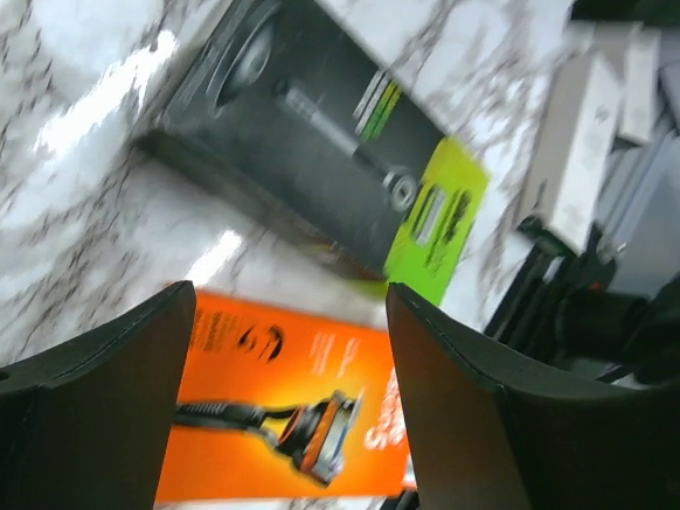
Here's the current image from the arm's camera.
Q: If the picture were flipped upside down, would the orange pack at (289, 410) be above the black Gillette razor pack at (280, 116)?
Options: no | yes
A: yes
Q: If pixels are streamed from the bottom row upward, does the orange pack at (289, 410) arrive before the black Gillette razor pack at (280, 116)?
Options: no | yes
A: yes
